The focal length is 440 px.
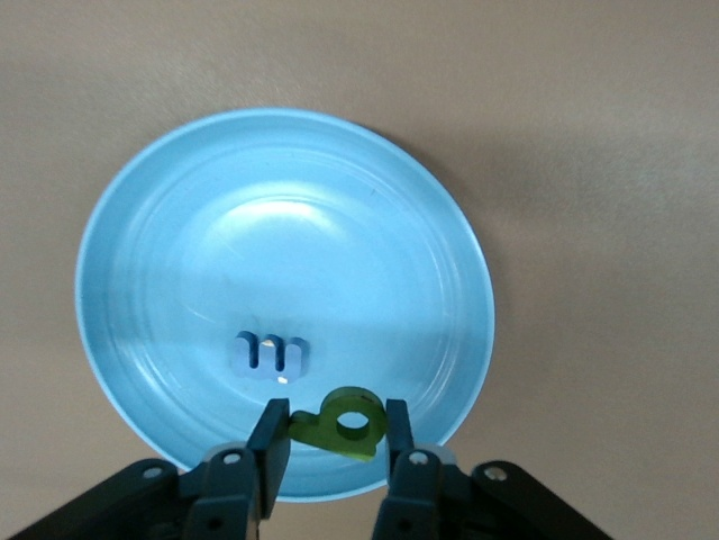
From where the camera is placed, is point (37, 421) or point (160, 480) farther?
point (37, 421)

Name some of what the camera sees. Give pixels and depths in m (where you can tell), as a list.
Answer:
- small green letter [343, 425]
- blue plate [336, 213]: 0.209 m

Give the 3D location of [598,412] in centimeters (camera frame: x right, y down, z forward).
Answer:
(13.0, 7.6, 23.9)

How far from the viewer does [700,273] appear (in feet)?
0.705

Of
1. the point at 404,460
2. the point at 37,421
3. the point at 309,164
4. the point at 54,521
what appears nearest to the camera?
the point at 54,521

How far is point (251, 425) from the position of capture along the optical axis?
0.794ft

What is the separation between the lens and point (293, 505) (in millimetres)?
268

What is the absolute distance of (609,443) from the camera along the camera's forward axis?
0.803 feet

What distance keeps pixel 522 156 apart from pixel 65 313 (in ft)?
0.828

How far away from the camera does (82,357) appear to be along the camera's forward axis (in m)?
0.245

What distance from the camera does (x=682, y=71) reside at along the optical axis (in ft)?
0.623

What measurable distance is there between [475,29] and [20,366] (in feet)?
0.982

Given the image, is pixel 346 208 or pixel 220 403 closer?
pixel 346 208

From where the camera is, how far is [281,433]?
5.73 inches

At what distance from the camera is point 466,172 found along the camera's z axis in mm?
206

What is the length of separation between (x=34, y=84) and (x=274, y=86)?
4.51 inches

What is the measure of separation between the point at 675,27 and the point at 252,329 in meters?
0.238

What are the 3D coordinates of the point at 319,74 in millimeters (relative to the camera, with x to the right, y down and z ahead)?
(-20, -91, 197)
